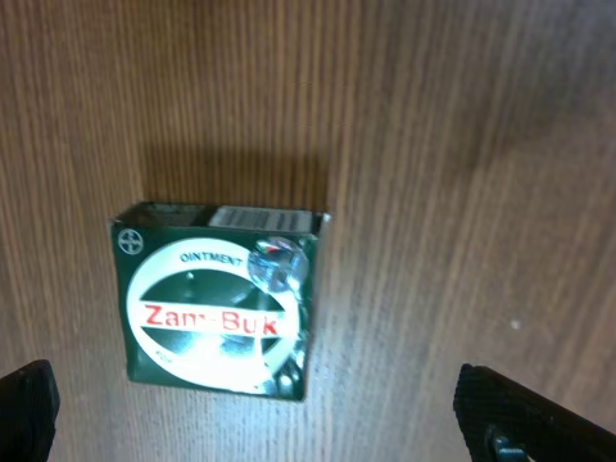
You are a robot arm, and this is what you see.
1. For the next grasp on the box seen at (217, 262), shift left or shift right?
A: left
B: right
A: left
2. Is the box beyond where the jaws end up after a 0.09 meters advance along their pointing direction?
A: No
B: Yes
A: No
